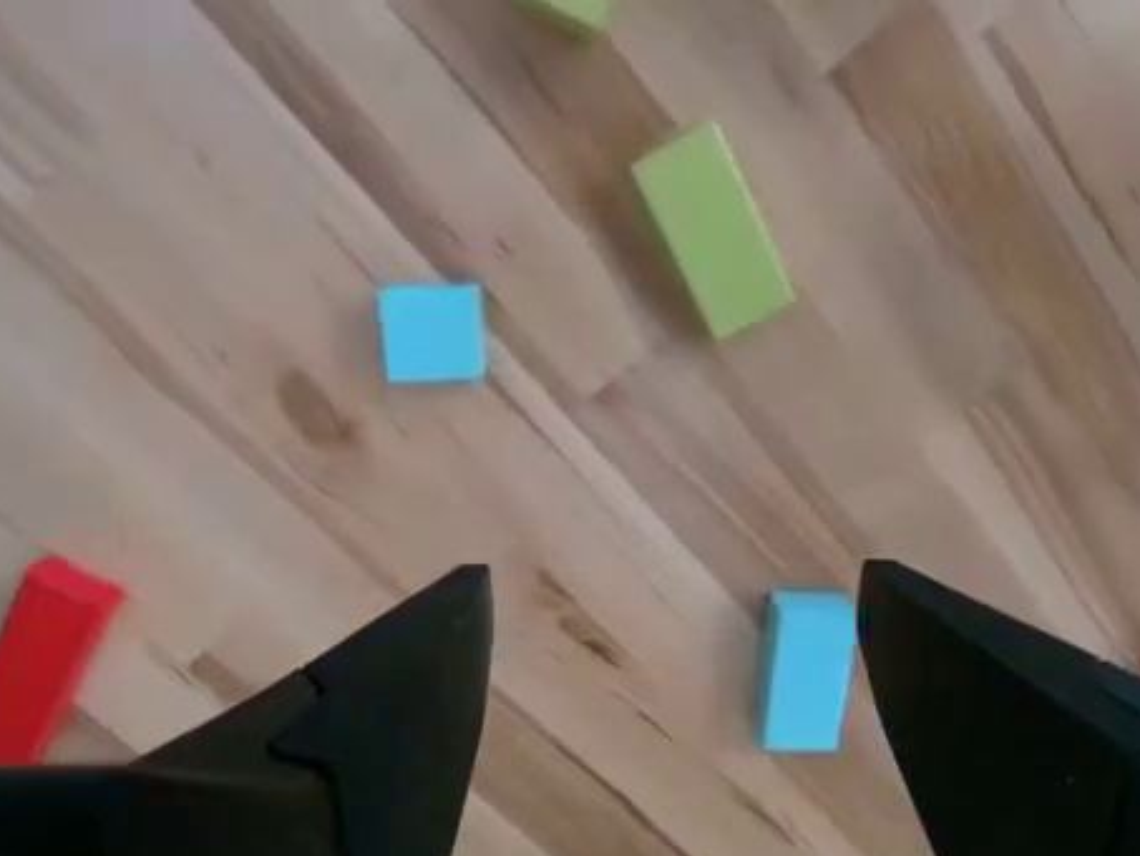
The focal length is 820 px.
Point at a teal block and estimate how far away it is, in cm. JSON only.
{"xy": [811, 638], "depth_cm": 29.7}
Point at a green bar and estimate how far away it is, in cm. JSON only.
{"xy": [688, 177], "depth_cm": 24.7}
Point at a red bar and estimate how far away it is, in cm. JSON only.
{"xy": [64, 608], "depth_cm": 28.4}
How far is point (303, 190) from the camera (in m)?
0.259
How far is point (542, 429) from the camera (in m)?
0.285
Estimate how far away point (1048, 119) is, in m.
0.259
